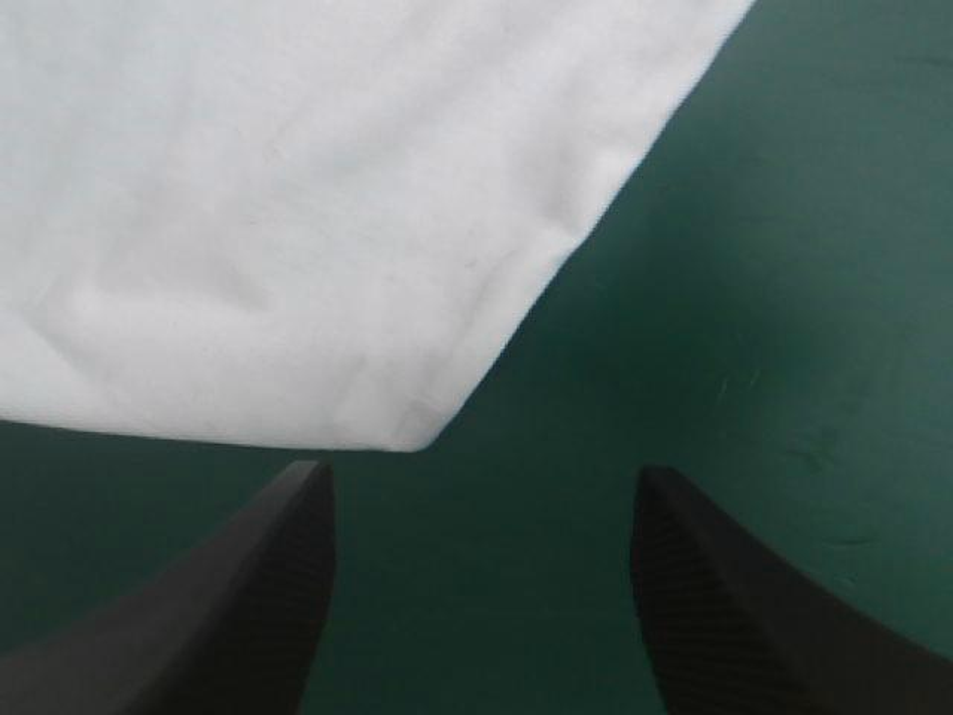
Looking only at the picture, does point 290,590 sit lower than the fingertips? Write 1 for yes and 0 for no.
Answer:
1
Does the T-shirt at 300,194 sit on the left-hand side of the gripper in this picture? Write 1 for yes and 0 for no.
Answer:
1
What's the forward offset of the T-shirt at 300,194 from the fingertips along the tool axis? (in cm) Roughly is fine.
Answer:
7 centimetres
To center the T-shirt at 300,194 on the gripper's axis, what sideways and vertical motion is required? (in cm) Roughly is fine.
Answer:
4 centimetres left; 4 centimetres up
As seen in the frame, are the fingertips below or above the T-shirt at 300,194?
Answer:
below
